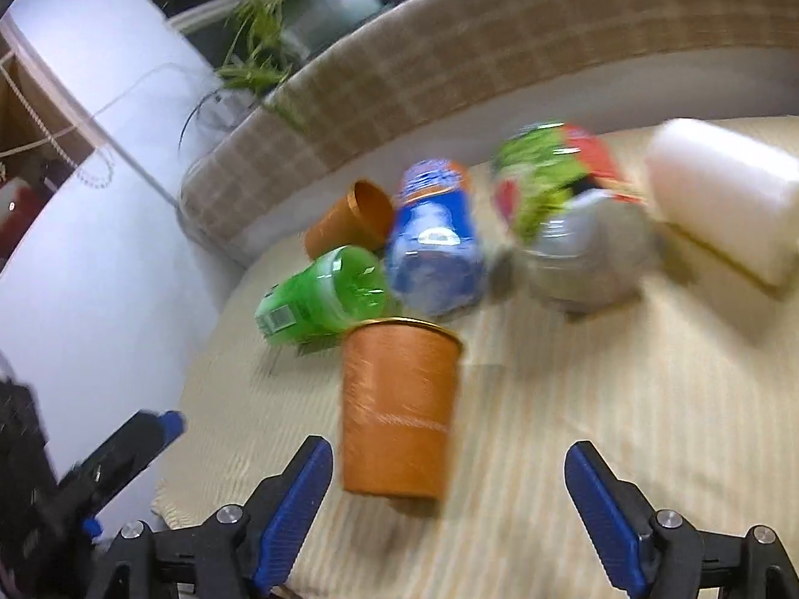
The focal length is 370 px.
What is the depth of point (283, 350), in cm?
35.6
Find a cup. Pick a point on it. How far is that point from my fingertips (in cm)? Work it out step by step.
Where the fingertips would meet: at (448, 441), depth ≈ 12.9 cm
Cup: at (400, 364), depth ≈ 17.7 cm
Ahead = object depth - fingertip depth = 17.7 - 12.9 = 4.8 cm
Right of the fingertips ≈ -2.3 cm
Down from the fingertips ≈ -2.5 cm
Total distance = √(ahead² + right² + down²) = √(4.8² + (-2.3)² + (-2.5)²) = 5.9 cm
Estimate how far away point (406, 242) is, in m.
0.223
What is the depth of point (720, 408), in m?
0.139
